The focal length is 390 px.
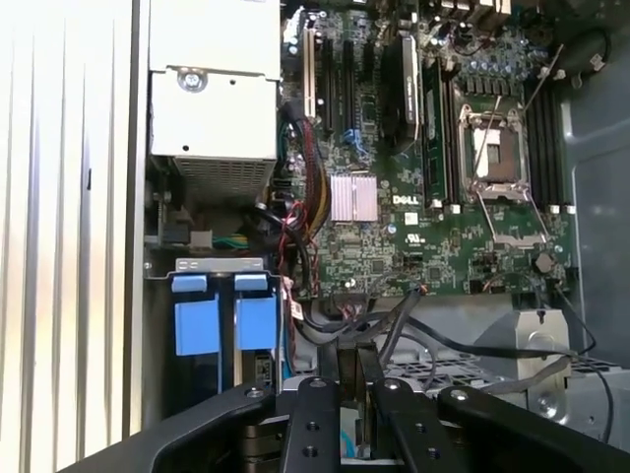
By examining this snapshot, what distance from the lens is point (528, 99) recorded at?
0.42 m

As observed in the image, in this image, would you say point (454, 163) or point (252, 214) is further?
point (454, 163)

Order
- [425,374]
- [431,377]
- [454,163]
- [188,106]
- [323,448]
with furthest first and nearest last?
[454,163] → [425,374] → [431,377] → [188,106] → [323,448]

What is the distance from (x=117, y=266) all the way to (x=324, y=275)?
0.598ft

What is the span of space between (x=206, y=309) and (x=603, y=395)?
32.7 centimetres

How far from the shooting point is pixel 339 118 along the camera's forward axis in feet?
1.21

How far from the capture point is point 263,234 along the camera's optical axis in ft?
1.07

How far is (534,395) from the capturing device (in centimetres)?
29.8

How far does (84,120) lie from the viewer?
0.34m

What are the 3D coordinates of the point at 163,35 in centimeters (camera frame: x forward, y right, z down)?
(19.6, -7.6, -10.4)

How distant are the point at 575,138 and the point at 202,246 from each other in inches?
16.25

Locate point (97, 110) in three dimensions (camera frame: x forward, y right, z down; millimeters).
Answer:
(344, -193, -117)

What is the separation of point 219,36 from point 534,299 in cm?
38.3

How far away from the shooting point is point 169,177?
222 mm

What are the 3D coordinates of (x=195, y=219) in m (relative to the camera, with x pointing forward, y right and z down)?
(0.324, -0.099, -0.019)

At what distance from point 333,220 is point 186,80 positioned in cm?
19.0

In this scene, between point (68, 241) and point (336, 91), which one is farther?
point (336, 91)

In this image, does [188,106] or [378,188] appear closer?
[188,106]

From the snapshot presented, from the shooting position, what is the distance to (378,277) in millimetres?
365

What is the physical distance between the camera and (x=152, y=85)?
0.19 m

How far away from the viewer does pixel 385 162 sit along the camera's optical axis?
37.6 cm

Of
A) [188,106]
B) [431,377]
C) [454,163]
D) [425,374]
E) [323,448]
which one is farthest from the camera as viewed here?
[454,163]

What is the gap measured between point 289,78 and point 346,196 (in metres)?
0.12
